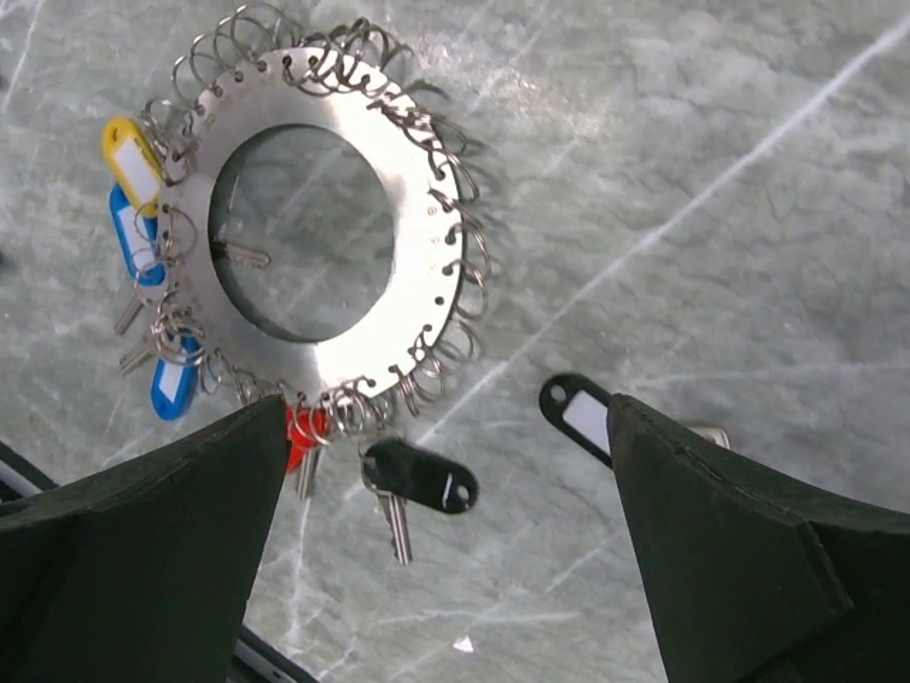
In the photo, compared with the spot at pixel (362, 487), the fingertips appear higher.
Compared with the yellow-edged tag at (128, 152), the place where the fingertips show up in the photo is lower.
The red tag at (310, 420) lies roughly 111 millimetres from the fingertips.
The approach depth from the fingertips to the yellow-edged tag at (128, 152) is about 138 millimetres.
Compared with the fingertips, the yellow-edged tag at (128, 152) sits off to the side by 145 millimetres to the left.
